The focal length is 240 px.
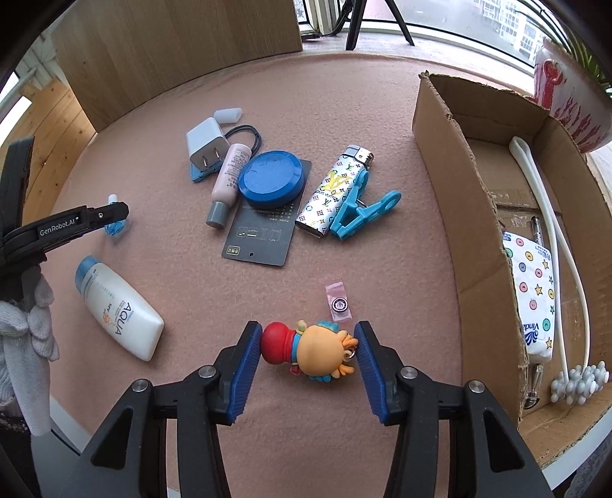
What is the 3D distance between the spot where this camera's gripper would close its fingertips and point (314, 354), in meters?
0.025

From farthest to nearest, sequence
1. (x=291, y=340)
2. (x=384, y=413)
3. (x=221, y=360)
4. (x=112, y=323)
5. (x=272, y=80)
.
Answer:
(x=272, y=80) → (x=112, y=323) → (x=291, y=340) → (x=221, y=360) → (x=384, y=413)

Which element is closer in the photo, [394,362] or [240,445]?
[394,362]

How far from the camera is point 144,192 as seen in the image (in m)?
0.207

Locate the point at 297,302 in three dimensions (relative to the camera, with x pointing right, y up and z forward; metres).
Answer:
(-0.006, -0.023, 0.145)

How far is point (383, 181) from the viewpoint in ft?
0.534

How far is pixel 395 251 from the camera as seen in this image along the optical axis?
0.145m

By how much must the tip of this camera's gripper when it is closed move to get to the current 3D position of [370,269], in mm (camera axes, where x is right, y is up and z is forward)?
(38, 34, 15)

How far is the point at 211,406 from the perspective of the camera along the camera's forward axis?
63mm

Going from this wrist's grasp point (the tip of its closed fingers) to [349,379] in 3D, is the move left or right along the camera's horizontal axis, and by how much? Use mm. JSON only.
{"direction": "right", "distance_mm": 24}

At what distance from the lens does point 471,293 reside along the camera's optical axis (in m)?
0.106

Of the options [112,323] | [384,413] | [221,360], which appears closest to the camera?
[384,413]

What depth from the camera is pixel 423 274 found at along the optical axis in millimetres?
137

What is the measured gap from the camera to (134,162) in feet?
0.774

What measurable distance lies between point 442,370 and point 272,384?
0.105 meters

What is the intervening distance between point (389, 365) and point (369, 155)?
0.482ft

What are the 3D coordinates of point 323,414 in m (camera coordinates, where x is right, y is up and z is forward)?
(0.010, -0.088, 0.120)

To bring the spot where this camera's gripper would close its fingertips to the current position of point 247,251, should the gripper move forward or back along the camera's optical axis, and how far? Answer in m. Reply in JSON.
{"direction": "forward", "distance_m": 0.031}

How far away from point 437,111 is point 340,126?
0.329 ft

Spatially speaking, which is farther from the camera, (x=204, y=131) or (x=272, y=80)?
(x=272, y=80)

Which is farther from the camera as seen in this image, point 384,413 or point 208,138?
point 208,138

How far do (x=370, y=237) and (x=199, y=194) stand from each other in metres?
0.150

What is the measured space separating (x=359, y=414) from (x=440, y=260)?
0.359 feet

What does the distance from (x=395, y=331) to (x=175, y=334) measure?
0.497 ft

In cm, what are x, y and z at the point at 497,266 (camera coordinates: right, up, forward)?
(8.3, 0.0, 7.8)

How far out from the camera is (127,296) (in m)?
0.144

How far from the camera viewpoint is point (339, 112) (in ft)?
0.644
